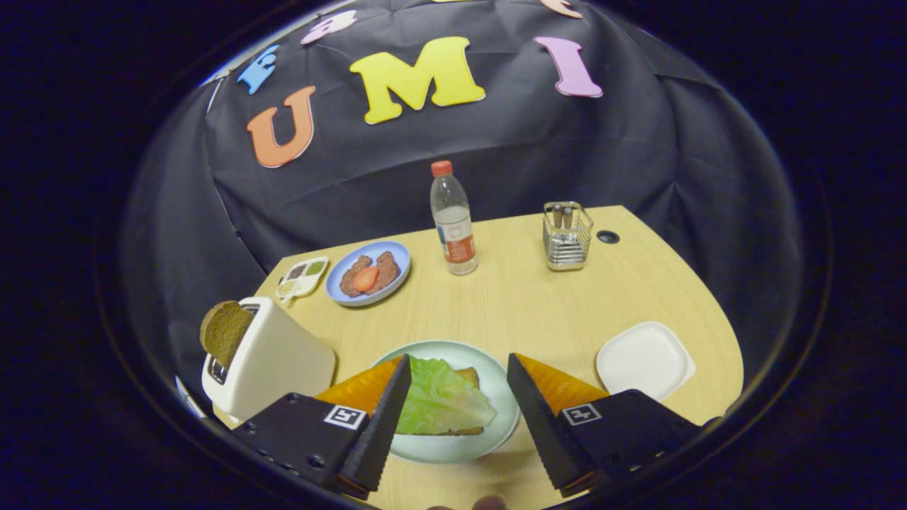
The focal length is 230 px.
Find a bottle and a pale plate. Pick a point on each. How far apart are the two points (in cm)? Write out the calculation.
Bottle: pixel (448, 195), depth ≈ 34.9 cm
Pale plate: pixel (628, 365), depth ≈ 20.3 cm
Offset across the image ≈ 36.5 cm
Depth offset = 34.9 − 20.3 = 14.6 cm
Distance = √(offset across the image² + depth offset²) = √(36.5² + 14.6²) = 39.3 cm
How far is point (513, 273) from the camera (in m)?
0.43
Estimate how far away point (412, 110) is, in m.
0.52
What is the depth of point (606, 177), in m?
0.64
